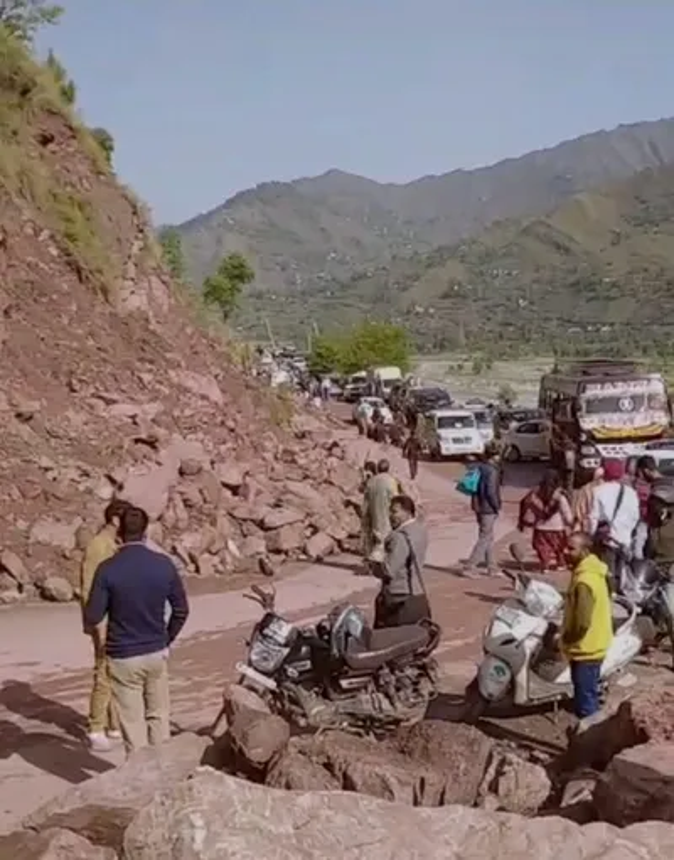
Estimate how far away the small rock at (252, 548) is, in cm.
1878.1
